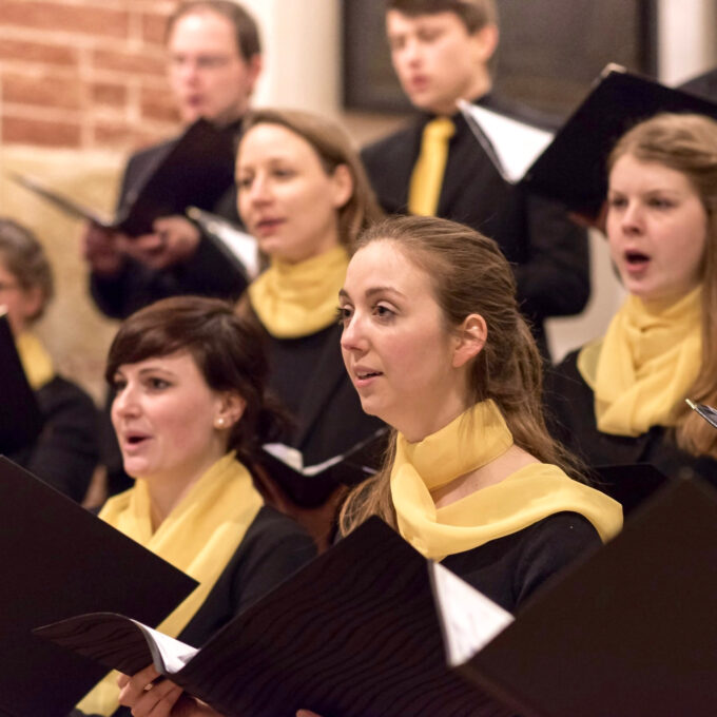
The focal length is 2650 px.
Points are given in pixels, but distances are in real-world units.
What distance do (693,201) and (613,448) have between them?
451mm

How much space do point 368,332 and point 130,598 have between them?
1.69ft

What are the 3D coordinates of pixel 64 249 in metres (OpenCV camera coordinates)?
(-0.85, -0.32, 7.67)

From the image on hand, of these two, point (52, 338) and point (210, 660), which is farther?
point (52, 338)

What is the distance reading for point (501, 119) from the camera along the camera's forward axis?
5051 mm

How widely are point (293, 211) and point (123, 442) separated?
96 centimetres

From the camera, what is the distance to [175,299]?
4863 millimetres

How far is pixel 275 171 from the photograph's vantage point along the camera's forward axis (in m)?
5.51

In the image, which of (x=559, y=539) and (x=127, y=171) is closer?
(x=559, y=539)

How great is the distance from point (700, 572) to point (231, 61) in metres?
4.41

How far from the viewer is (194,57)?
6.63 metres

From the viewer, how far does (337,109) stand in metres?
8.30

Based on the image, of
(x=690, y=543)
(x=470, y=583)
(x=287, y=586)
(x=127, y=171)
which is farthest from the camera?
(x=127, y=171)

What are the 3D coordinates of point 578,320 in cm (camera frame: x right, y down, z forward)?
(73, -13, 879)

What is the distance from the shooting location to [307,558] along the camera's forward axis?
14.1ft

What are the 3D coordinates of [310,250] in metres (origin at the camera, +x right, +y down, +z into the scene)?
(-0.10, -0.22, 5.50)

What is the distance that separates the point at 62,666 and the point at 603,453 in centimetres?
107

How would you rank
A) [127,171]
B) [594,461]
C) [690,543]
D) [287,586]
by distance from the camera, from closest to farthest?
1. [690,543]
2. [287,586]
3. [594,461]
4. [127,171]

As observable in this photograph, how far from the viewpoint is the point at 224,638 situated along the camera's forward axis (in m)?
2.92

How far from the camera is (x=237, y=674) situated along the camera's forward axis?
120 inches

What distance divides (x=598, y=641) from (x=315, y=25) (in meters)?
5.90

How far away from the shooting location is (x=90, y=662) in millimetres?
3814
